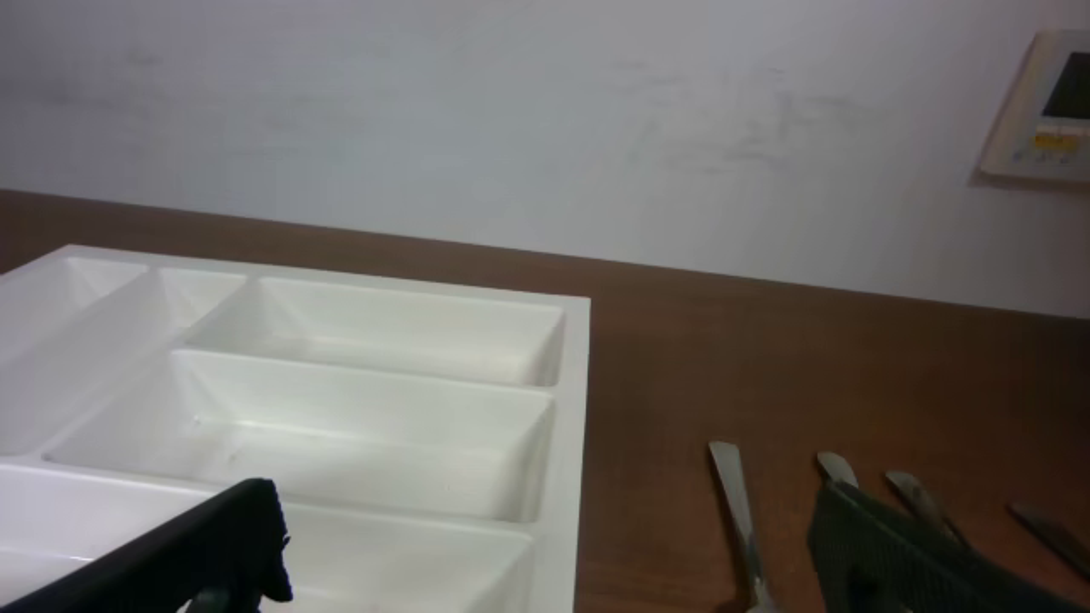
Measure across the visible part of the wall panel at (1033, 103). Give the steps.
Physical size ≈ 12.5 cm
Edge pixels: (1033, 40), (1033, 179)
Size in pixels = 179 − 40 = 139 px
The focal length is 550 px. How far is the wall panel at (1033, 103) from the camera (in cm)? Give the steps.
Distance = focal length × physical size / size in pixels = 550 × 12.5 / 139 = 49.5 cm
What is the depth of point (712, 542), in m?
0.30
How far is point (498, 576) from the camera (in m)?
0.24
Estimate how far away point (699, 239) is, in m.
0.60
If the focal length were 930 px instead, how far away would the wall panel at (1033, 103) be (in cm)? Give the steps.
Distance = focal length × physical size / size in pixels = 930 × 12.5 / 139 = 83.6 cm
